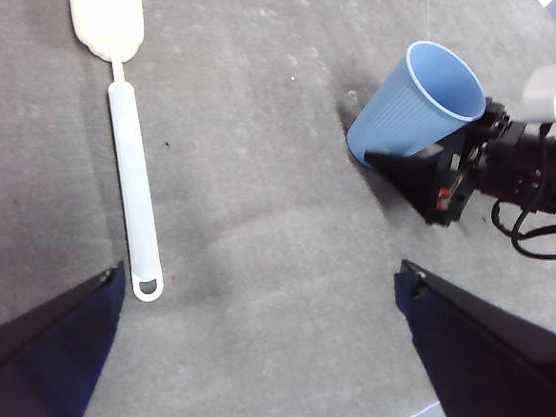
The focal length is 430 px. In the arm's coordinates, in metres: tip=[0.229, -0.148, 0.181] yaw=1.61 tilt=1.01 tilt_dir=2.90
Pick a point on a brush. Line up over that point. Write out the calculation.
Brush: pixel (130, 178)
Where the gripper would land: (149, 377)
Offset right in the image: about -0.035 m
Offset up in the image: about 0.121 m
Image right, in the arm's axes = (cos(yaw), sin(yaw)) = (cos(1.61), sin(1.61)) = (-0.039, 0.999)
Image up, in the arm's axes = (-sin(yaw), cos(yaw)) = (-0.999, -0.039)
Move = offset right * image right + offset up * image up = -0.035 * (-0.039, 0.999) + 0.121 * (-0.999, -0.039) = (-0.120, -0.040) m
Goal = tip + move = (0.229, -0.148) + (-0.120, -0.040) = (0.109, -0.188) m
Distance to move = sqrt((-0.120)^2 + (-0.040)^2) = 0.126 m
Lined up already (within 0.02 m)? 0.126 >= 0.02, so no
